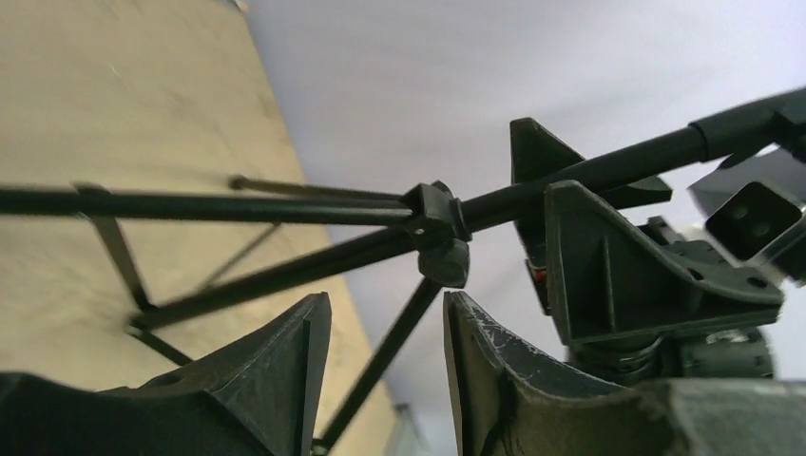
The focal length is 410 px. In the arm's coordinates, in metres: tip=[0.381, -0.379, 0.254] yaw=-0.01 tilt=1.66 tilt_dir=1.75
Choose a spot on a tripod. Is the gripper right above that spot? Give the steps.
Tripod: at (431, 222)
Spot straight below the gripper: left of the picture
Error right in the picture ≈ 0.019 m
Error up in the picture ≈ 0.068 m
Picture right, in the arm's axes = (cos(yaw), sin(yaw)) = (cos(-0.01), sin(-0.01)) = (1.000, -0.010)
Picture up, in the arm's axes = (-sin(yaw), cos(yaw)) = (0.010, 1.000)
Move = error right × picture right + error up × picture up = 0.019 × (1.000, -0.010) + 0.068 × (0.010, 1.000) = (0.020, 0.068) m
Goal = tip + move = (0.381, -0.379) + (0.020, 0.068) = (0.401, -0.311) m
Distance to move = √(0.020² + 0.068²) = 0.071 m
Lined up (within 0.02 m)? 0.071 ≥ 0.02, so no
